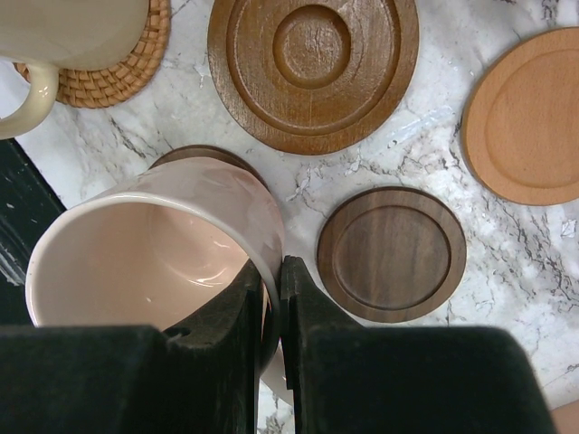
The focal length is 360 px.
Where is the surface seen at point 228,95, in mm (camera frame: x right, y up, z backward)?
(-35, 68, -196)

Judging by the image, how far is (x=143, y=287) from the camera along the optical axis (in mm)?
169

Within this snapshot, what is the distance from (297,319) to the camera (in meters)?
0.08

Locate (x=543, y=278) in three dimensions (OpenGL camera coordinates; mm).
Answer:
(155, -36, -216)

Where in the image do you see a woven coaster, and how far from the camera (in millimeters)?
(122, 76), 204 millimeters

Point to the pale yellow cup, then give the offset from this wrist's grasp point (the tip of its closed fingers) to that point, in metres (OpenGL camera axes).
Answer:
(68, 27), offset (-0.091, 0.102, -0.006)

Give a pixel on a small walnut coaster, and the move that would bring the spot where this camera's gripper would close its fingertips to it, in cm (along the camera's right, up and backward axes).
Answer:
(391, 254), offset (6.8, -0.4, -6.8)

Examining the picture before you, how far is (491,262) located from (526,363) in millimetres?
210

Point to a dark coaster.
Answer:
[201, 152]

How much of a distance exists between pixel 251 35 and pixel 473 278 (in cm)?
19.3

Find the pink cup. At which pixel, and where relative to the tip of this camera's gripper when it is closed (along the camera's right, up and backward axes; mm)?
(155, 245), offset (-61, 5, -29)

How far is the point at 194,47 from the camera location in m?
0.20

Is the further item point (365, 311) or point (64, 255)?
point (365, 311)

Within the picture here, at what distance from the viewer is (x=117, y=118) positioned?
217mm

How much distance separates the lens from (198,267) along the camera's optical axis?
0.607 feet

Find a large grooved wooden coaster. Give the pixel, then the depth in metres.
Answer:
(312, 68), 0.190 metres

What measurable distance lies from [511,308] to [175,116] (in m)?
0.24

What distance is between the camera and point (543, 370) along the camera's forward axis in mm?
235

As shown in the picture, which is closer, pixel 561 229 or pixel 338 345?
pixel 338 345

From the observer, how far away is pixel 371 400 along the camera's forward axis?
30 mm

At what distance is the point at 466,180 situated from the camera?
0.20 metres

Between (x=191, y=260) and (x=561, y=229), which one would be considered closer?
(x=191, y=260)
